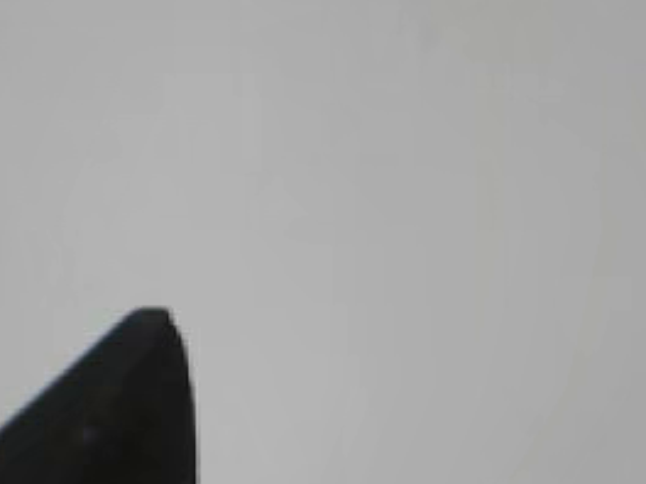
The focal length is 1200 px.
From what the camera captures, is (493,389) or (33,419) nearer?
(33,419)

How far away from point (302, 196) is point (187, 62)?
8.0cm

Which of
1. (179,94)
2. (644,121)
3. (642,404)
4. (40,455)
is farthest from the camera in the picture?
(179,94)

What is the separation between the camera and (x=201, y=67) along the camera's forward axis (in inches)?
17.56

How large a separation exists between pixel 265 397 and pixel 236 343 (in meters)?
0.021

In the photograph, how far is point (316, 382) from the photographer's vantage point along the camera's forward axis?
1.197ft

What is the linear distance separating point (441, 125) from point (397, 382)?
0.328 ft

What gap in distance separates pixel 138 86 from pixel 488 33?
0.129m

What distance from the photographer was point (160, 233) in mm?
404

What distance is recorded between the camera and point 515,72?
16.70 inches

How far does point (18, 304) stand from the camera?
1.301 feet

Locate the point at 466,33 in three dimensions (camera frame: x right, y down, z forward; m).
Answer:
(0.053, -0.078, 0.438)

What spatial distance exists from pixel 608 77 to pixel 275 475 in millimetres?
182

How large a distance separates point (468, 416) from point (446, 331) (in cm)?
2.9

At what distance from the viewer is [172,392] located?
11.6 cm

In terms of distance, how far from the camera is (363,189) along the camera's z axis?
40.3 centimetres

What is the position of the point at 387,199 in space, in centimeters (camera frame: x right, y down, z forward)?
(2.1, -1.4, 40.0)

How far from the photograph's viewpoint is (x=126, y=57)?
1.488 feet

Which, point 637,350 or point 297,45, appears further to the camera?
point 297,45

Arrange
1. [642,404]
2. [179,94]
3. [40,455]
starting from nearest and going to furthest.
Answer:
[40,455]
[642,404]
[179,94]

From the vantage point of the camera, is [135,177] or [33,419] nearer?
[33,419]

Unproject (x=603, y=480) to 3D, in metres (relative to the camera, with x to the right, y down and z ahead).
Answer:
(0.078, 0.067, 0.334)

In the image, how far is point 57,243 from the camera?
16.08 inches
